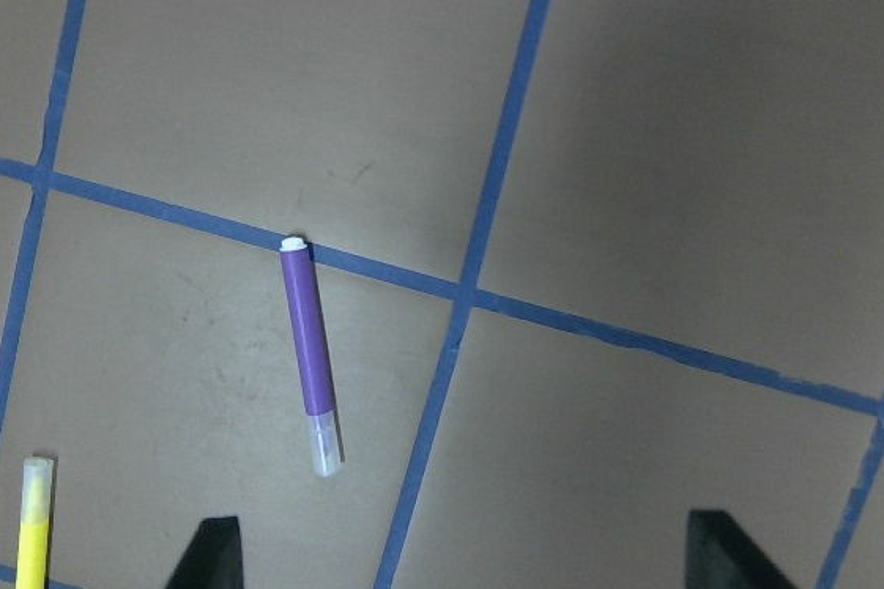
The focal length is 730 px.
The along-axis distance from the fingertips to the purple pen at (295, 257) works out to 23.7 cm.
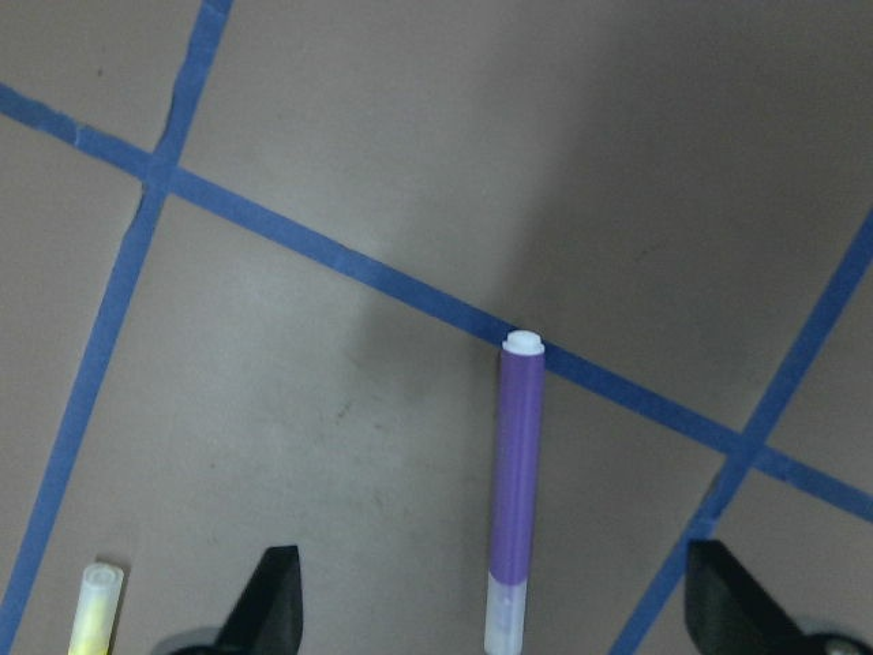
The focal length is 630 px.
The along-axis distance from the fingertips to the purple pen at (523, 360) works out to 6.0 cm.
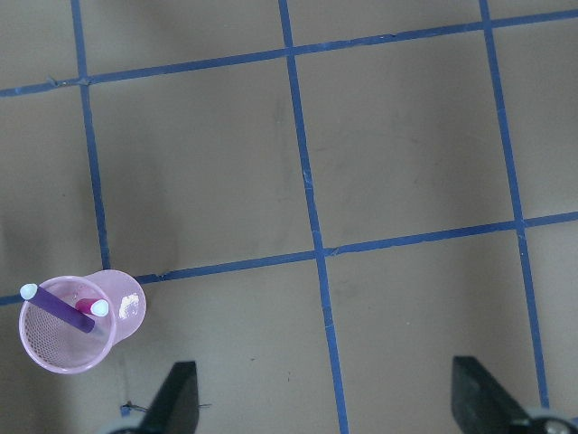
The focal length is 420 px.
The along-axis distance from the fingertips to the pink pen at (93, 306) works out to 20.7 cm.
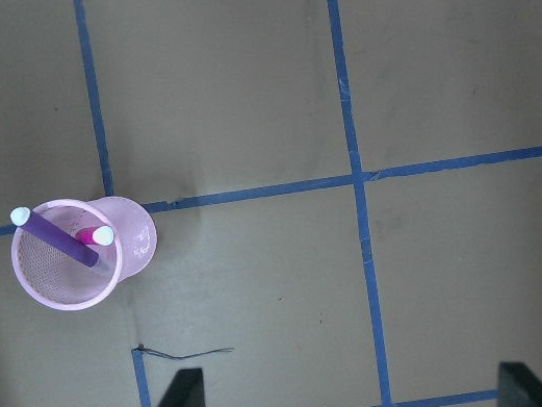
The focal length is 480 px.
The along-axis distance from the fingertips to the pink pen works out to 20.9 cm.
